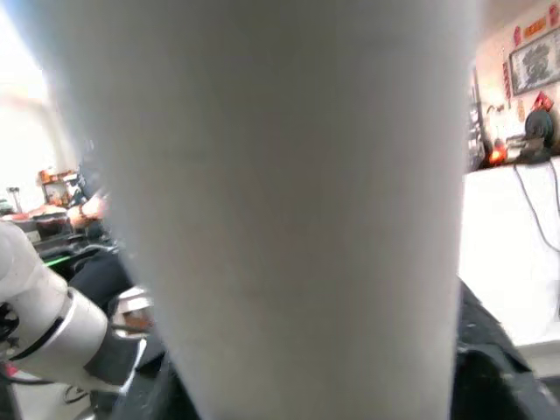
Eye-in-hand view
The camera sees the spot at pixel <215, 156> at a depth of 1.7 inches.
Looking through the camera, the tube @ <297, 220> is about 1.8 inches away.
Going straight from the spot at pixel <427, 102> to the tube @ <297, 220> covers 0.9 inches.
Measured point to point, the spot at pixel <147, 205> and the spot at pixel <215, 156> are 0.6 inches apart.
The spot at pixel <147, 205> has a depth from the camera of 2.0 inches.
